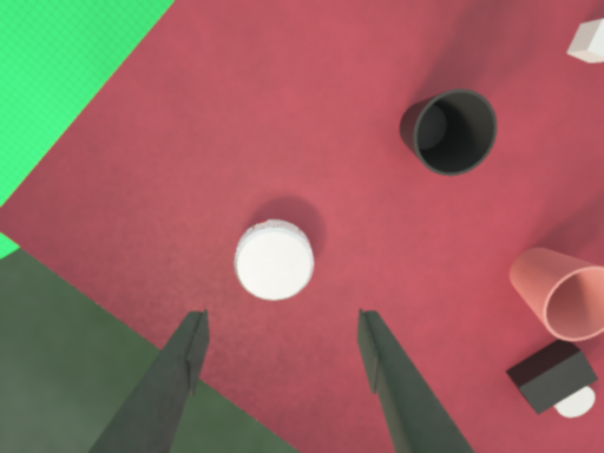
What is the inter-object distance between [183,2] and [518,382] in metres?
0.576

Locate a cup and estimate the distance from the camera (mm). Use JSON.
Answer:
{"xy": [450, 131], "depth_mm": 412}

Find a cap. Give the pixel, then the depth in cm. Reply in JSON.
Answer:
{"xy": [576, 402], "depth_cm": 53.8}

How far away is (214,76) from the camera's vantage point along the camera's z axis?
1.286 ft

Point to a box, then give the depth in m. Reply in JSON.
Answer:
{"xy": [552, 374], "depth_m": 0.495}

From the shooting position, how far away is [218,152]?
0.416m

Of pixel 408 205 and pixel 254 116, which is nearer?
pixel 254 116

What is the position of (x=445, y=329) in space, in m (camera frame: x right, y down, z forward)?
(0.182, 0.131, 0.504)

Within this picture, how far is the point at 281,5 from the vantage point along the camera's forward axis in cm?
37.6

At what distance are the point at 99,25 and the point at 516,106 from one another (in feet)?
3.632

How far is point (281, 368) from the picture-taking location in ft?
1.661

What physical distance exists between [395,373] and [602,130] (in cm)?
45.5

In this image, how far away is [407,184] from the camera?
1.444ft

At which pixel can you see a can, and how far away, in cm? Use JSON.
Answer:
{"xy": [274, 260], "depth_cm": 42.0}

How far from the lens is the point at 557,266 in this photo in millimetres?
415

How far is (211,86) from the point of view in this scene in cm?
39.5

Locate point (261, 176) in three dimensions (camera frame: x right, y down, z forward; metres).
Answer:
(-0.044, -0.054, 0.426)

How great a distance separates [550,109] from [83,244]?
1.726 feet

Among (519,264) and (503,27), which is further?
(519,264)

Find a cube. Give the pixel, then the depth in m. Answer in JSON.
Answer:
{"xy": [589, 41], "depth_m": 0.381}

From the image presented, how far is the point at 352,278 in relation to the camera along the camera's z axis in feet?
1.550

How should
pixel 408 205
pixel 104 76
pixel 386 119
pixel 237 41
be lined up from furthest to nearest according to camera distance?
pixel 104 76 > pixel 408 205 > pixel 386 119 > pixel 237 41
